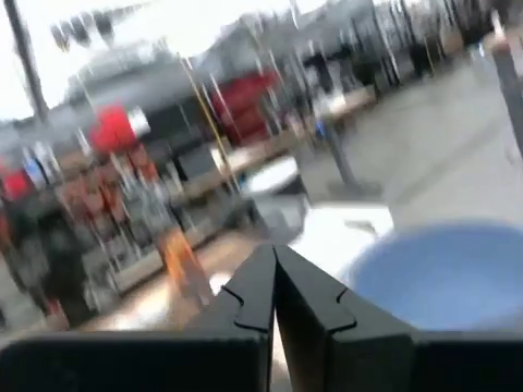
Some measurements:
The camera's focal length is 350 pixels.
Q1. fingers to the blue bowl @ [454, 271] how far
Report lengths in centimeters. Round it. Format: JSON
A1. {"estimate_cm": 31}

